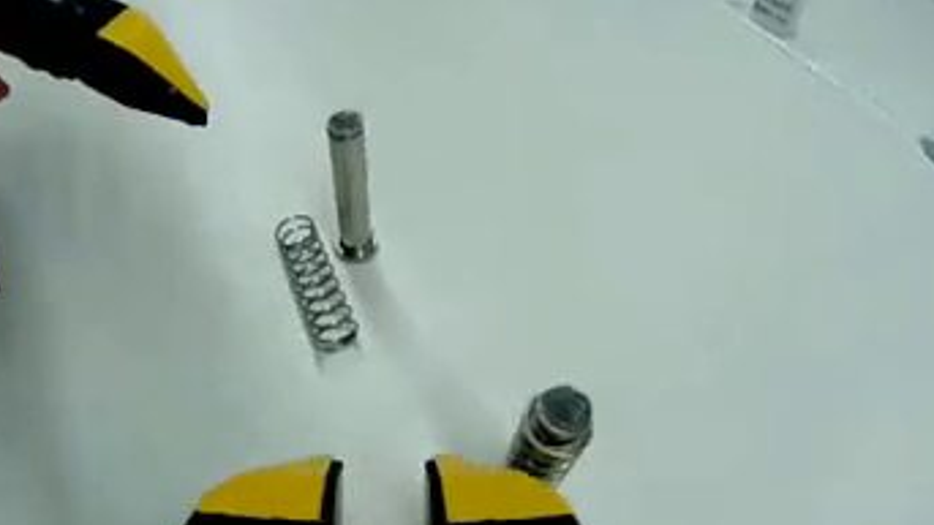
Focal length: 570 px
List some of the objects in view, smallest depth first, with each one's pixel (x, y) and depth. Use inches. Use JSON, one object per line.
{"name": "metal cylinder", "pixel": [556, 425], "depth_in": 4.1}
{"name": "metal cylinder", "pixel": [344, 129], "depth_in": 6.8}
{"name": "metal spring", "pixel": [322, 303], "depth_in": 7.5}

